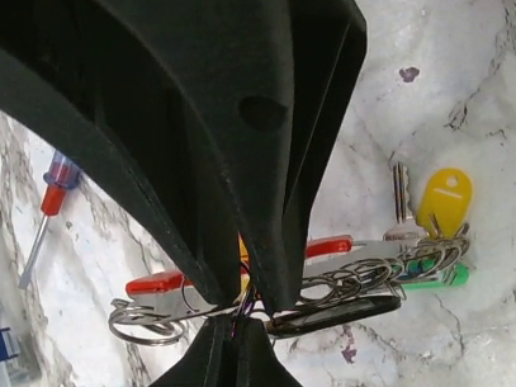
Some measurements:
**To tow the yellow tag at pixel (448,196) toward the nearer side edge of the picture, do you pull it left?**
no

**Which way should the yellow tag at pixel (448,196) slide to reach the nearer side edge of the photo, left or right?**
right

